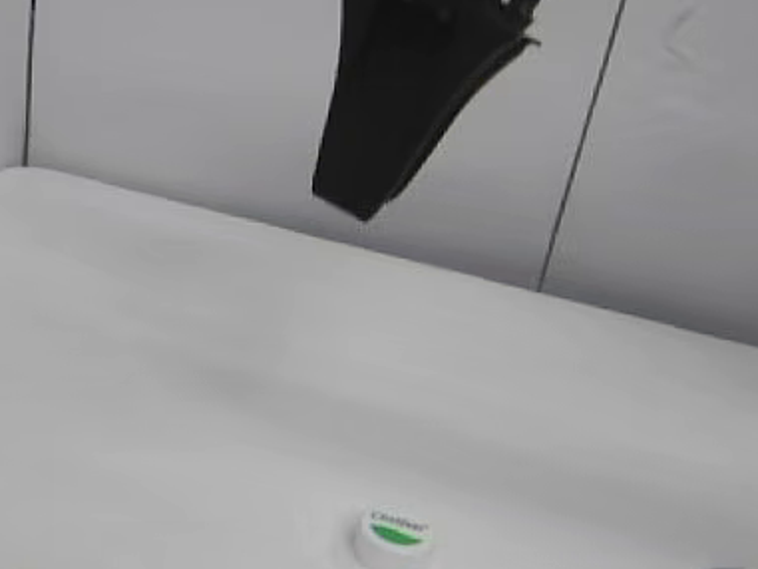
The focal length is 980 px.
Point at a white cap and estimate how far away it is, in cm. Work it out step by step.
Position in the image: (388, 542)
Opposite edges: (355, 543), (432, 543)
Span in the image = 432 - 355 = 77 px
Real span: about 3.0 cm
Depth = focal length * real span / span in the image = 980 * 3.0 / 77 = 38.2 cm
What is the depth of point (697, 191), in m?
0.639
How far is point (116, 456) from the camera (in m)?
0.374
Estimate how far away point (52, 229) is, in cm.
55.1
